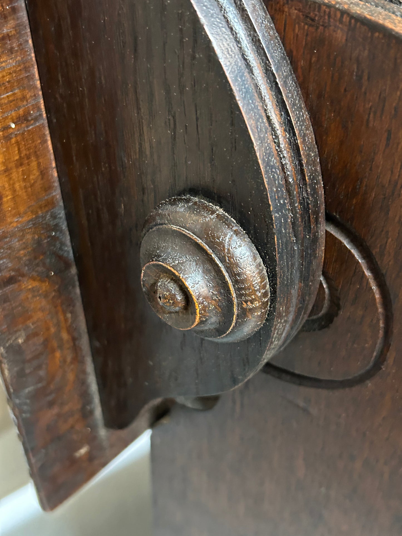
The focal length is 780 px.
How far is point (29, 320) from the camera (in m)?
0.34
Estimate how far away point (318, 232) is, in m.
0.26
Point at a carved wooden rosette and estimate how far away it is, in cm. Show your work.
Position in the image: (203, 271)
Endpoints: (158, 207), (248, 336)
Apparent span = √((248 − 158)² + (336 − 207)²) = 157 px
Real span ≈ 5.3 cm
Distance from the camera = focal length × real span / apparent span = 780 × 5.3 / 157 = 26.3 cm
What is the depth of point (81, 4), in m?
0.26
